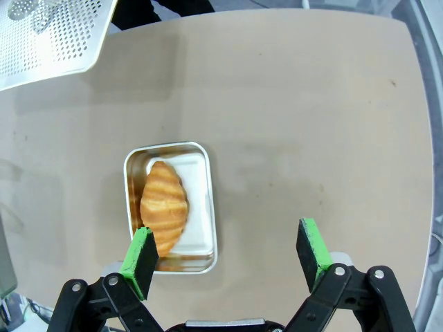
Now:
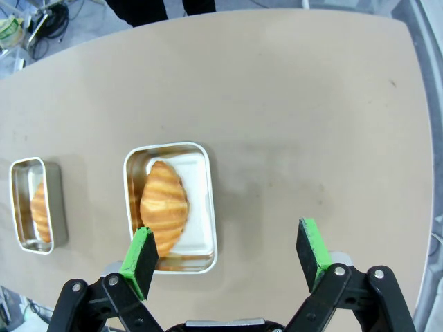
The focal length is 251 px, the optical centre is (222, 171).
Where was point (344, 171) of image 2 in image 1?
[344, 171]
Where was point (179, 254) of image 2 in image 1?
[179, 254]
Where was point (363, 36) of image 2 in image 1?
[363, 36]
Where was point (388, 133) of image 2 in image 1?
[388, 133]
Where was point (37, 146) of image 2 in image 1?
[37, 147]
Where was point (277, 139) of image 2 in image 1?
[277, 139]
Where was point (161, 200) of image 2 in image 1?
[161, 200]
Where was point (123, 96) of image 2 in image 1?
[123, 96]
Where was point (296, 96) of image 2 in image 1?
[296, 96]
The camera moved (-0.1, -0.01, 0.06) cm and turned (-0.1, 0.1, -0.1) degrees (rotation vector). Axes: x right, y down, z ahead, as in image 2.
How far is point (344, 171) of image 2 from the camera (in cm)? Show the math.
Same point in image 1: (344, 171)
Lens distortion: too large to triangulate
Estimated depth ≈ 35.8 cm
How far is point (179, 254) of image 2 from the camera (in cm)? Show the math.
Same point in image 1: (179, 254)
Lens distortion: small
Corrected for the turn = (179, 254) rotated by (0.1, -0.1, 0.1) degrees = (178, 253)
Disparity in x = 178 - 179 = -1 px, too small to triangulate
Estimated depth ≈ 38.8 cm
